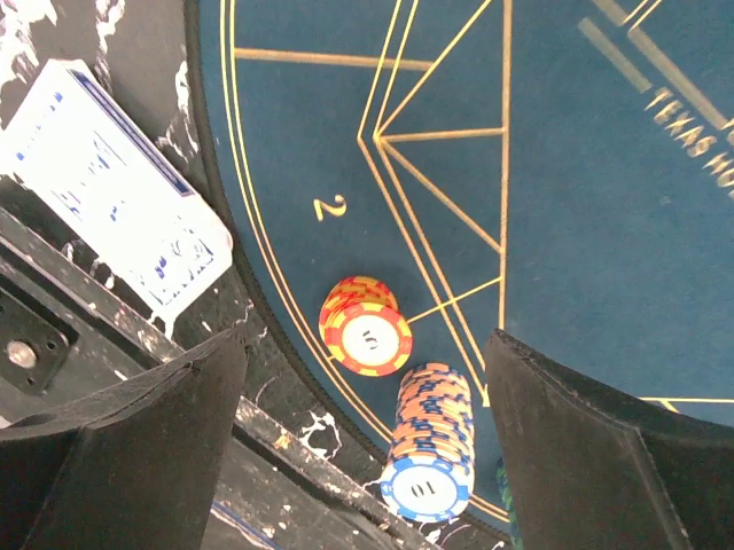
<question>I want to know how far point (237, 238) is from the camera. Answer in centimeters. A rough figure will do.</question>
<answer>25 centimeters</answer>
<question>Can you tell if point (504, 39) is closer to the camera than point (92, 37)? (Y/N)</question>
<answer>Y</answer>
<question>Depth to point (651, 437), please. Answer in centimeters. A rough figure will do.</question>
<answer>6 centimeters</answer>
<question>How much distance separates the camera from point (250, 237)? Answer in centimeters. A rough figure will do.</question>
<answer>25 centimeters</answer>
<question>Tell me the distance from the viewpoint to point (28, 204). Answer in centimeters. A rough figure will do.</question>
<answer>27 centimeters</answer>
